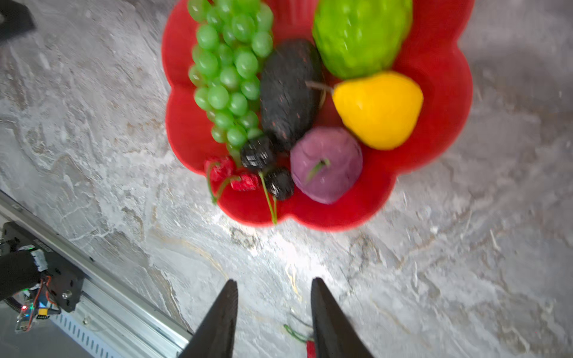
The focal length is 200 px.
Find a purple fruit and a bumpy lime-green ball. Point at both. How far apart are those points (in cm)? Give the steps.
Purple fruit: at (327, 153), depth ~ 14.4 cm
Bumpy lime-green ball: at (361, 30), depth ~ 12.6 cm
Gap in the image plane ~ 7.3 cm
Depth gap = 14.4 - 12.6 = 1.8 cm
Total distance = sqrt(gap in the image plane**2 + depth gap**2) = sqrt(7.3**2 + 1.8**2) = 7.5 cm
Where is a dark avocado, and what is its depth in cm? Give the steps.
Location: (293, 66)
Opposite edges: (260, 95), (321, 95)
Span in pixels = 321 - 260 = 61 px
True span ~ 5.0 cm
Depth = focal length * true span / span in pixels = 200 * 5.0 / 61 = 16.4 cm
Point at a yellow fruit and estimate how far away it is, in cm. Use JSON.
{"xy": [379, 102], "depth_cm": 13.7}
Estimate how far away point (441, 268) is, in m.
0.186
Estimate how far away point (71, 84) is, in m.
0.303
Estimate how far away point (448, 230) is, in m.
0.182
